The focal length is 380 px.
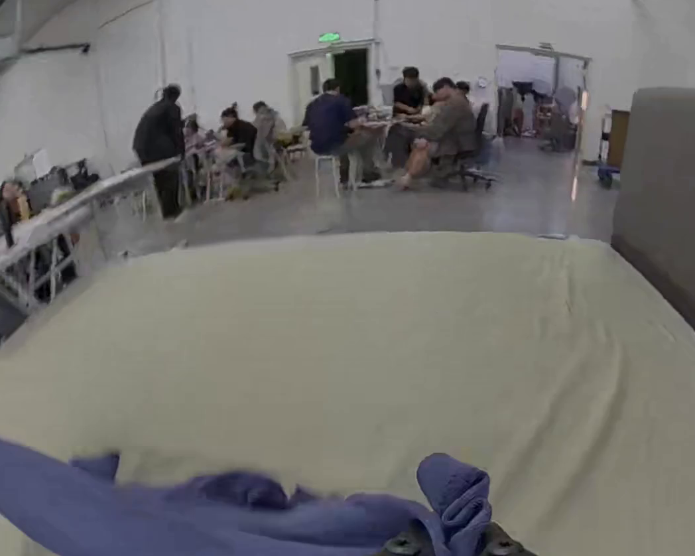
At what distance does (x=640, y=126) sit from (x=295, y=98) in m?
6.58

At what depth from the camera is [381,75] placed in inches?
238.73

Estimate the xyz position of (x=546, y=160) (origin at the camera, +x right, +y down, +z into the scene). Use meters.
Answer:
(3.395, -2.294, 6.029)

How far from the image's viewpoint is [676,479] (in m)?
0.28

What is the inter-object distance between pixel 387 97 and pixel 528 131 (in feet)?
8.29

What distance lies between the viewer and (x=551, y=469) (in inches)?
13.83

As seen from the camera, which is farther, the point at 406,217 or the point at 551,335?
the point at 406,217

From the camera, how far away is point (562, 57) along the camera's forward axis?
5.26 meters

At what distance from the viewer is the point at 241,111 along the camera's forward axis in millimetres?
6680

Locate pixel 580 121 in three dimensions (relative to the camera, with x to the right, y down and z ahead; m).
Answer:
(3.906, -3.084, 5.635)

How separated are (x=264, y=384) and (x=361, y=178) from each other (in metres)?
3.84

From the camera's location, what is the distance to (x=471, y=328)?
2.123 feet

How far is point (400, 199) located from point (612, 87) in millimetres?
5071

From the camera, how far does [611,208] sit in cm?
335.1

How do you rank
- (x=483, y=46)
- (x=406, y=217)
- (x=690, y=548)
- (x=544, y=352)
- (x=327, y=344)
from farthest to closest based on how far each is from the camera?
1. (x=483, y=46)
2. (x=406, y=217)
3. (x=327, y=344)
4. (x=544, y=352)
5. (x=690, y=548)

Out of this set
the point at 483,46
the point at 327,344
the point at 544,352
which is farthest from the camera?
the point at 483,46

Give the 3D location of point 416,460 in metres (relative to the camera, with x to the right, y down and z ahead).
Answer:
(0.075, 0.215, 0.404)

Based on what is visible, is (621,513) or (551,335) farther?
(551,335)

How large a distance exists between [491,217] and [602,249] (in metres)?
2.21

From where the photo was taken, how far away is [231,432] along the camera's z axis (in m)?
0.50

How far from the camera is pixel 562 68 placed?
5.35 metres

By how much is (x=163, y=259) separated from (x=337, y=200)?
274.8 cm

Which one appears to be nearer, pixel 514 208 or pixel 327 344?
pixel 327 344
